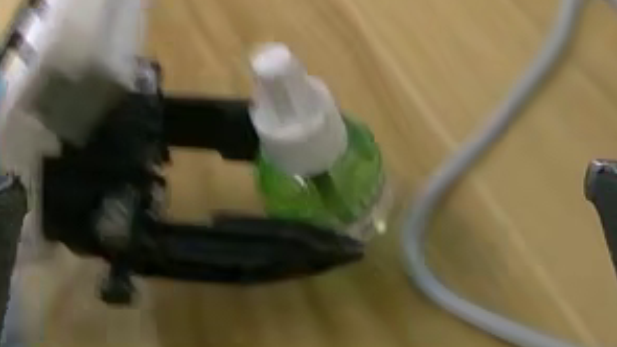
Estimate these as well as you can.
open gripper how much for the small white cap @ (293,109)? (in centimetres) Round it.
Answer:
3 centimetres
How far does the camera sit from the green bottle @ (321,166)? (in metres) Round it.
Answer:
0.31 metres
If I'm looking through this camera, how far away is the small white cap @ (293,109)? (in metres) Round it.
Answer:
0.30 metres
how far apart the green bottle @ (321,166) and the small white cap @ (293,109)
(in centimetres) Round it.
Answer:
3 centimetres
